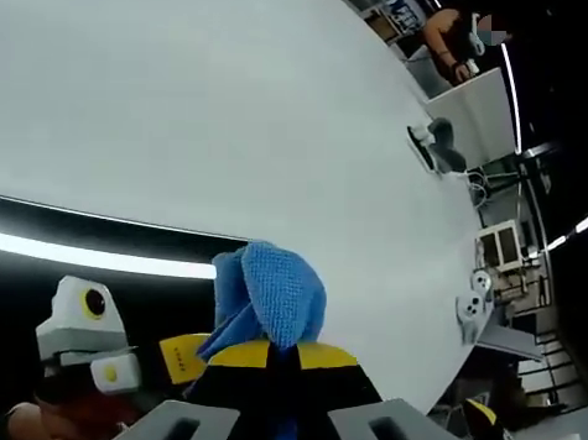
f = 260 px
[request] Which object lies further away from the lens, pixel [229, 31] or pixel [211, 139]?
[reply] pixel [229, 31]
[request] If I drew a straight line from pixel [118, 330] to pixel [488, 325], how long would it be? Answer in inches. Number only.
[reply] 47.8
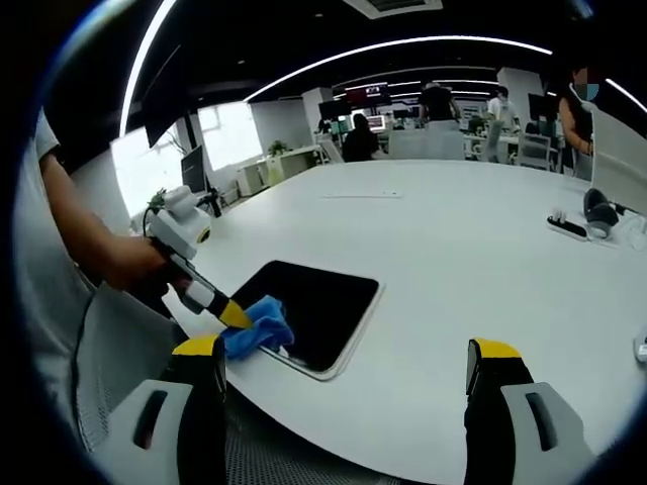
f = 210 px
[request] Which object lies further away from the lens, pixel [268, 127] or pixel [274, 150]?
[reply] pixel [268, 127]
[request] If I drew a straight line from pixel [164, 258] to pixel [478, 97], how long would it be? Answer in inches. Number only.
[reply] 247.0
